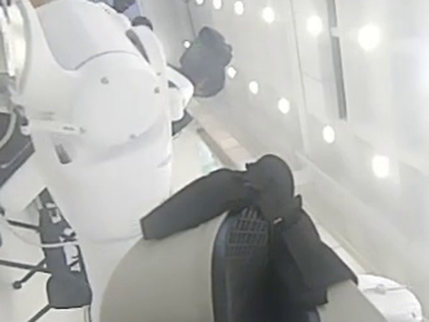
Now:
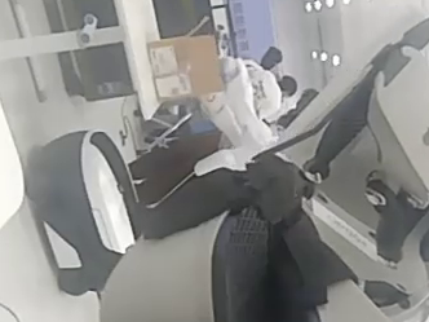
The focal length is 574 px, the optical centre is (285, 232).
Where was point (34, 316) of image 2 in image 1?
out of view
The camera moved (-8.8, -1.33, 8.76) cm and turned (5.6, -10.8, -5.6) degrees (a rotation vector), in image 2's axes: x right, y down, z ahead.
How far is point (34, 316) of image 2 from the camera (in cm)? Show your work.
In image 1: out of view, so can't triangulate
Depth ≈ 219.1 cm
